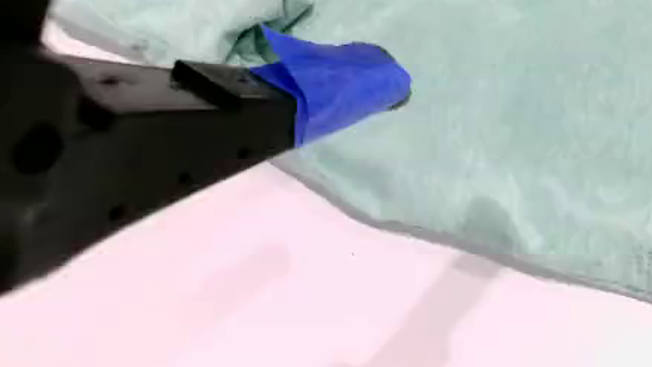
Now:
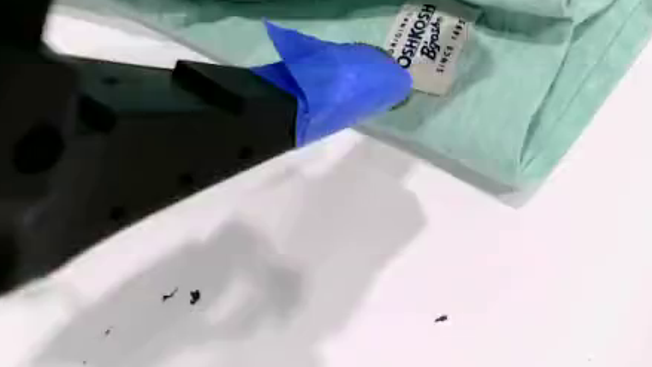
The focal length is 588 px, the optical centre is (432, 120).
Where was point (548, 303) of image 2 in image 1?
out of view
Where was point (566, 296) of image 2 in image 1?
out of view
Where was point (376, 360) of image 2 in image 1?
out of view
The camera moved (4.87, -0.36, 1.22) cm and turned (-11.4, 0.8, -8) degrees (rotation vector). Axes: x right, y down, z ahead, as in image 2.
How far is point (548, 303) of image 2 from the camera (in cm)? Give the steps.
In image 1: out of view, so can't triangulate
Estimated depth ≈ 10.3 cm
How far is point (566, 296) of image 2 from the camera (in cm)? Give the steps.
In image 1: out of view, so can't triangulate
Estimated depth ≈ 10.2 cm
